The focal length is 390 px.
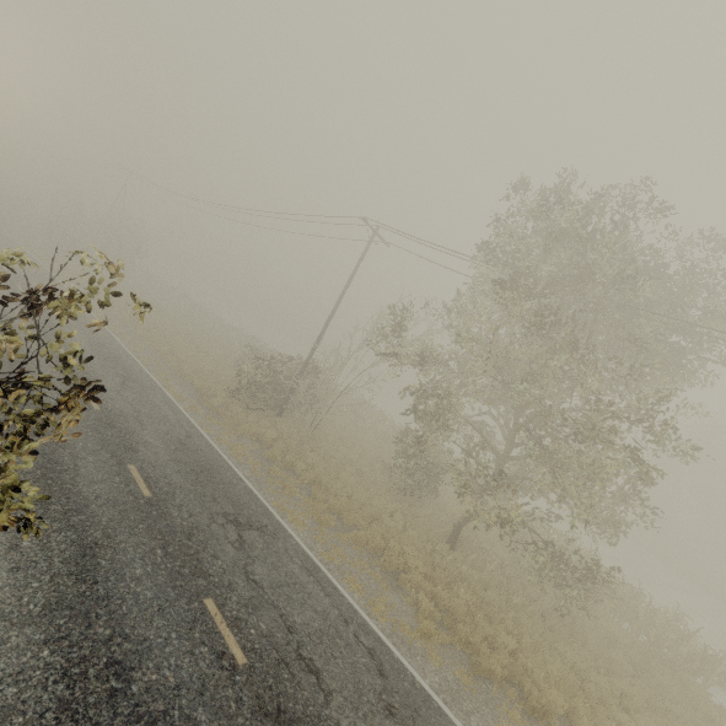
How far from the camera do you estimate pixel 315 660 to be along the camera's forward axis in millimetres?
7659

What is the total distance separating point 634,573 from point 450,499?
55.6ft

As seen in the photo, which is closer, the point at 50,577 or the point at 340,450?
the point at 50,577

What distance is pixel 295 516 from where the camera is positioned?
13.1m

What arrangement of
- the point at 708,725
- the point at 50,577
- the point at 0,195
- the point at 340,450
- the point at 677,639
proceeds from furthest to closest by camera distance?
the point at 0,195, the point at 340,450, the point at 677,639, the point at 708,725, the point at 50,577

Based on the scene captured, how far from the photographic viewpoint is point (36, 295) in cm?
412

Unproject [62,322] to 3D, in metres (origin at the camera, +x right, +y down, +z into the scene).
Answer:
(-3.20, -0.42, 4.25)

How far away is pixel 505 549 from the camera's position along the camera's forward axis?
61.1ft

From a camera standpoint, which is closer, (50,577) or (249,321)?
(50,577)

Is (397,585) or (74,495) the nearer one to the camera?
(74,495)

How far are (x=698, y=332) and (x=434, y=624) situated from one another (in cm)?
1161

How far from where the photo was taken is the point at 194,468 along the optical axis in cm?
1254

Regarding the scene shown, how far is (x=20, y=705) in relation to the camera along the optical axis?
510 cm

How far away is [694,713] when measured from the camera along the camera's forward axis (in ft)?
42.0

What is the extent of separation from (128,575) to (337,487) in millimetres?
9385

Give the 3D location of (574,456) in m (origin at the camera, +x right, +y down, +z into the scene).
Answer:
(5.92, 2.63, 10.92)

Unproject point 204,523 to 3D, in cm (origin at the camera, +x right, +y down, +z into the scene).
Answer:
(-401, 410, 1009)

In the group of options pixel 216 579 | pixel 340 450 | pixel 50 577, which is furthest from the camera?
pixel 340 450

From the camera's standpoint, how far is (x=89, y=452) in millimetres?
10768

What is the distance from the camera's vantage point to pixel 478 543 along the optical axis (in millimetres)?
17935

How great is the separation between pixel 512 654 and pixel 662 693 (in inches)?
240
